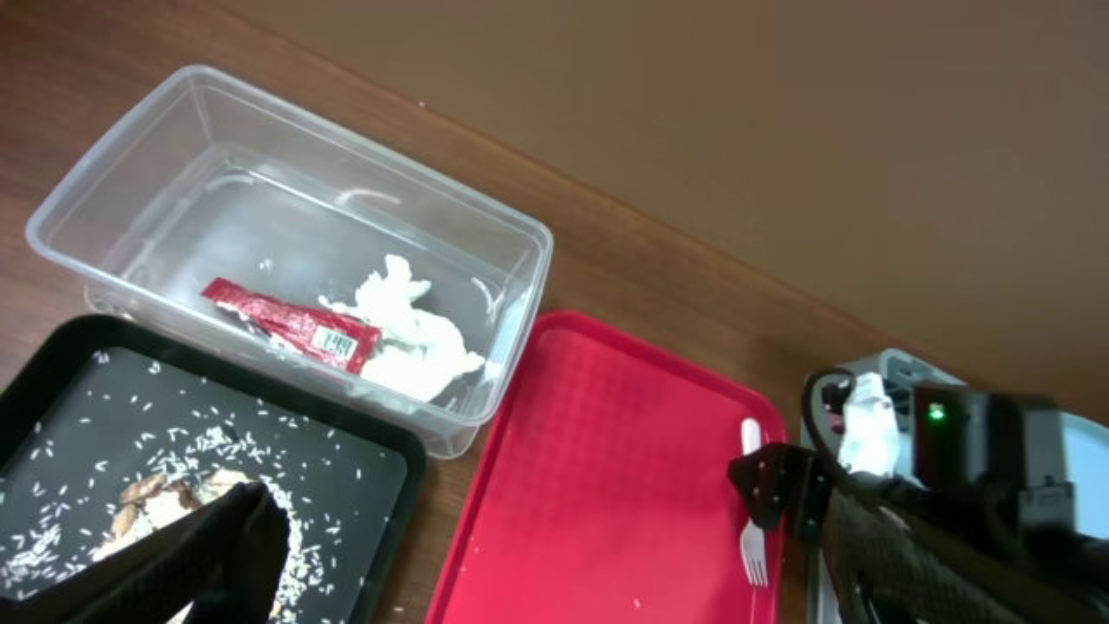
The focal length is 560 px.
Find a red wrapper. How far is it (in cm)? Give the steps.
Location: (333, 337)
Opposite edges: (209, 284), (370, 353)
Apparent size = sqrt((370 - 209)^2 + (353 - 284)^2) = 175 px
Real size: about 13.6 cm
Distance from the camera = focal length * real size / apparent size = 560 * 13.6 / 175 = 43.5 cm
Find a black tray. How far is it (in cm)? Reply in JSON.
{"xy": [78, 396], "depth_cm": 40.0}
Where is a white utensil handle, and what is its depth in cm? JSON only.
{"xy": [752, 432], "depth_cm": 57.7}
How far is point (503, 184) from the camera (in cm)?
60.7
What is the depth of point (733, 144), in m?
0.557
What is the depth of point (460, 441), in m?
0.467
